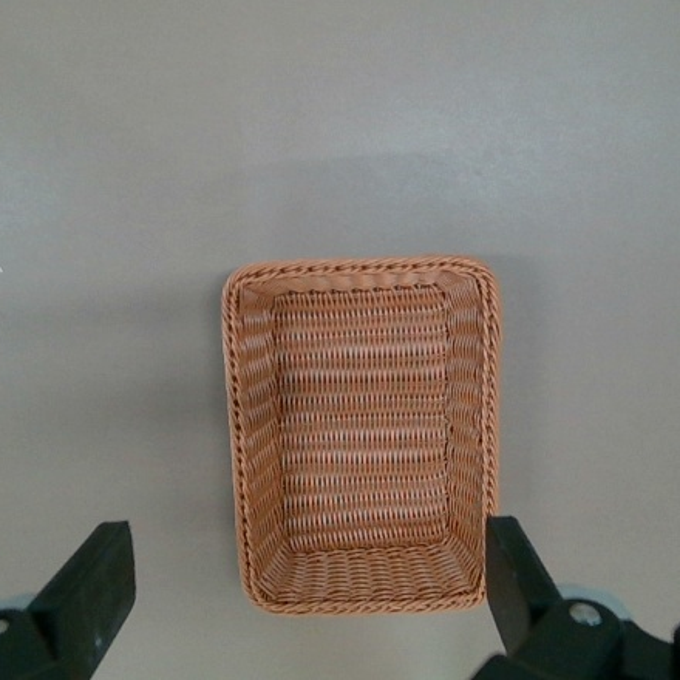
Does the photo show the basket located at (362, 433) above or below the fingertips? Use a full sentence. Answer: In the photo, the basket located at (362, 433) is above the fingertips.
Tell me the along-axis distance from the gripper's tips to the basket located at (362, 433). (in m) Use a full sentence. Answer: Only counting the approach direction, the basket located at (362, 433) is forward of the fingertip plane by 0.424 m.
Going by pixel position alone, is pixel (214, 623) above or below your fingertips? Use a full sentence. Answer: In the image, pixel (214, 623) is below the fingertips.
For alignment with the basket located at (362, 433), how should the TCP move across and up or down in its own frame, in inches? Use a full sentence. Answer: The in-plane displacement from the gripper axis to the basket located at (362, 433) amounts to 1.1 in to the right and 4.4 in down.
